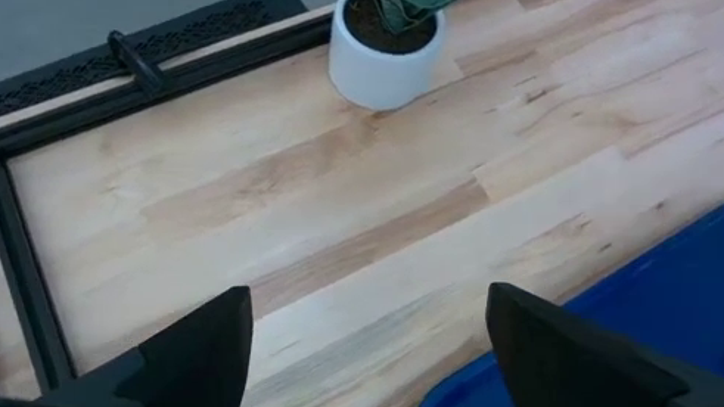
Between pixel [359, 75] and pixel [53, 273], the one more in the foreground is pixel [53, 273].
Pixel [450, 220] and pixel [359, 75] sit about 156mm from each other.
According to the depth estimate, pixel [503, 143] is 482mm from the camera.
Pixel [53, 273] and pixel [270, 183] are 194mm apart.
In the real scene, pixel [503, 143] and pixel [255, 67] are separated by 255mm, point to point.
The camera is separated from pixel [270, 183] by 427mm.
